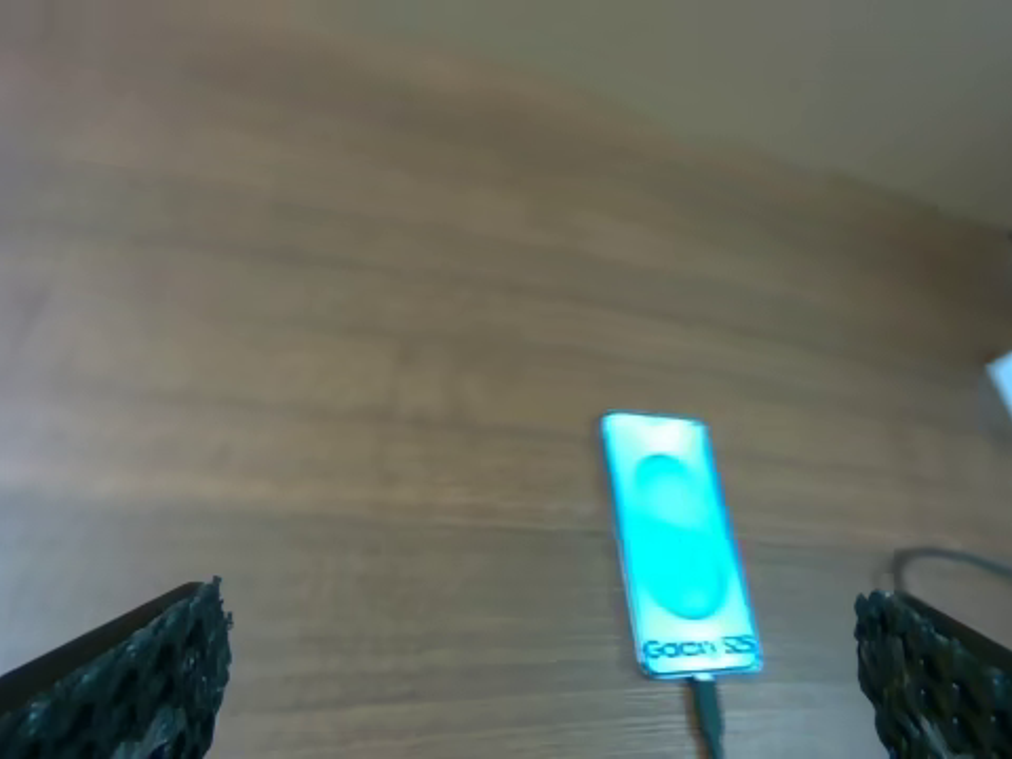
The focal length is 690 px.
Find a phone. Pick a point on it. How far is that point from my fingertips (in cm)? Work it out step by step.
Where the fingertips would meet: pixel (550, 623), depth: about 9.5 cm
Phone: pixel (694, 631), depth: about 34.7 cm
Ahead = object depth - fingertip depth = 34.7 - 9.5 = 25.2 cm
Right of the fingertips: about 7.1 cm
Down from the fingertips: about 9.3 cm
Distance = sqrt(ahead^2 + right^2 + down^2) = sqrt(25.2^2 + 7.1^2 + 9.3^2) = 27.8 cm
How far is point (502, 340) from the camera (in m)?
0.409
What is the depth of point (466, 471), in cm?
35.4
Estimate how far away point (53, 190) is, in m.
0.346
